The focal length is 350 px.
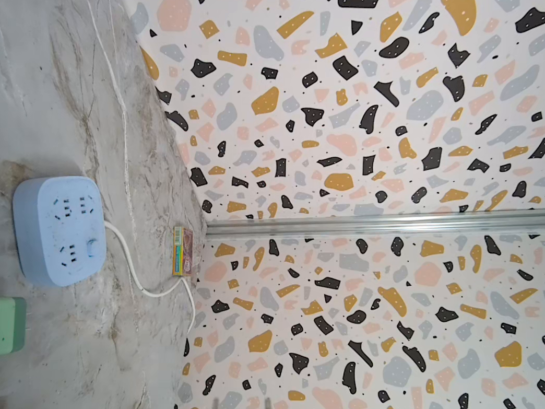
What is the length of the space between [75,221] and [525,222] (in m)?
0.960

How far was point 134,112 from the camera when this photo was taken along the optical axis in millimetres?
524

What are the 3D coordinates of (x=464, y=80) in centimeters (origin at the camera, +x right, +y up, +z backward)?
(31.9, 19.2, -65.4)

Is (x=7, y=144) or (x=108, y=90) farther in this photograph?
(x=108, y=90)

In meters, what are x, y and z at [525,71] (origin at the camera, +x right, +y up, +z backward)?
(0.408, 0.199, -0.644)

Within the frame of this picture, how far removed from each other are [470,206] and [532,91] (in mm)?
278

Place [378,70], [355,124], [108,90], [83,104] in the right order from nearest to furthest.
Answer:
[83,104] → [108,90] → [378,70] → [355,124]

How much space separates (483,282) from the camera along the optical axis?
83.3 cm

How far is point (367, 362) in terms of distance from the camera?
0.736 meters

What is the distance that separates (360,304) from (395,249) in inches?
6.65

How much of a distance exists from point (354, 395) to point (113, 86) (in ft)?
2.207

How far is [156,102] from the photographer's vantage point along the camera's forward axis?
60.7 cm

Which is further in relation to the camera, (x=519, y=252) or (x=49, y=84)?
(x=519, y=252)

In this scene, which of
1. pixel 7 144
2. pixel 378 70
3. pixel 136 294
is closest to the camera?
pixel 7 144

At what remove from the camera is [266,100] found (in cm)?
67.5

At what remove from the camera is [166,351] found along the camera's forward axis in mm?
597

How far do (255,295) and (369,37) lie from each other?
53.9 centimetres

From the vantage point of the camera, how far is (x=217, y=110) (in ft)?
2.254

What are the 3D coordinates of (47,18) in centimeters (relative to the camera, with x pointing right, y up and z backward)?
(-22.9, 17.6, -35.1)

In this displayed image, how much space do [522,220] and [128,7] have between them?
928 millimetres

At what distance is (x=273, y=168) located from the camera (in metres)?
0.797

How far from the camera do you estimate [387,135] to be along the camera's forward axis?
735 mm
